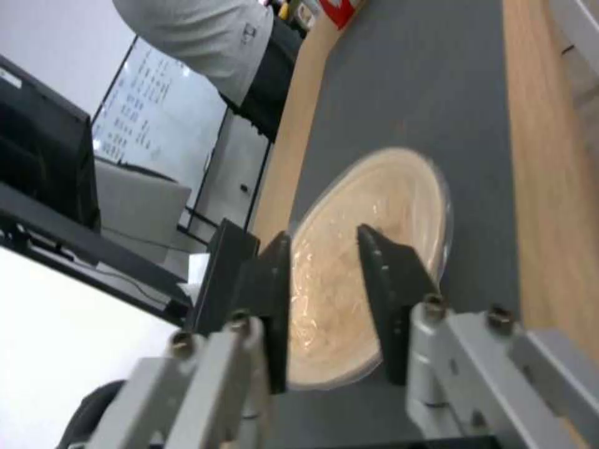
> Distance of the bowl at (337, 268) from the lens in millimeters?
290
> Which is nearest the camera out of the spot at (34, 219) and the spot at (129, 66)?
spot at (34, 219)
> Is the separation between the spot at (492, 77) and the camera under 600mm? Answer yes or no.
yes
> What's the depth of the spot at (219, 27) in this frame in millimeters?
1183
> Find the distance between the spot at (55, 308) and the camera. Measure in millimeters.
557
